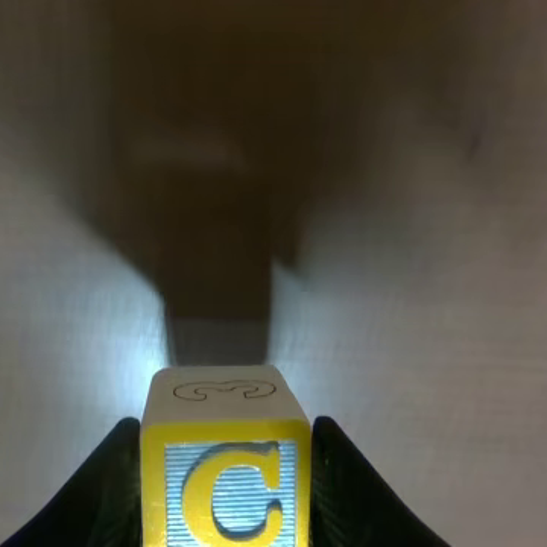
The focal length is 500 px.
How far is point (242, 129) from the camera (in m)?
0.107
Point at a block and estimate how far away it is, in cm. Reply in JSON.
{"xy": [224, 423], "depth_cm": 8.4}
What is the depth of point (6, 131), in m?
0.106
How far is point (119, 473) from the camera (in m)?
0.075
